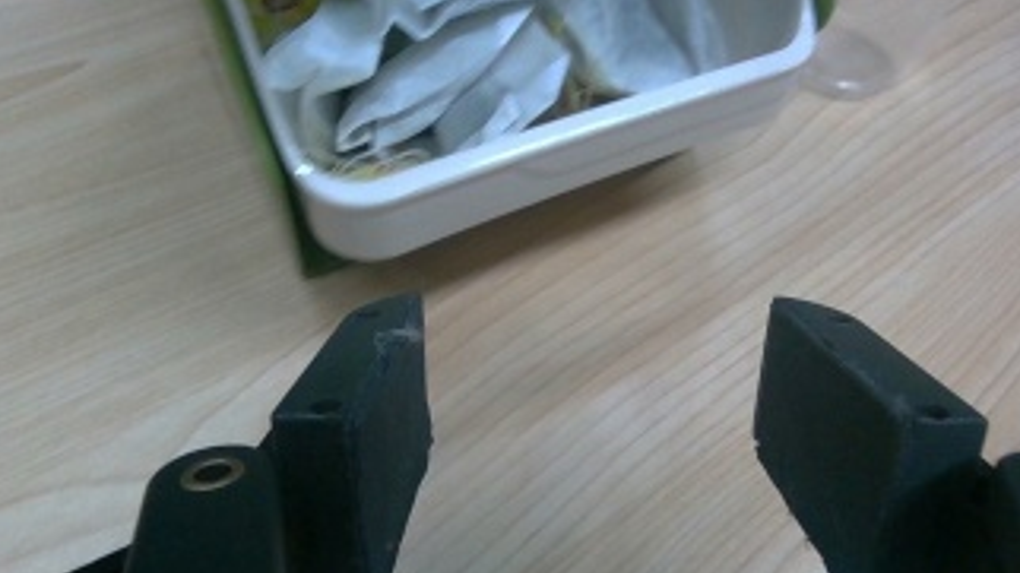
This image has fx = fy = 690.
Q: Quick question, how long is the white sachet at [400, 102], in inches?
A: 2.0 inches.
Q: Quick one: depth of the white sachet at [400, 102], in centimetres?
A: 16.9 centimetres.
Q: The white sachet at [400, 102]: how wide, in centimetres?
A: 1.5 centimetres.
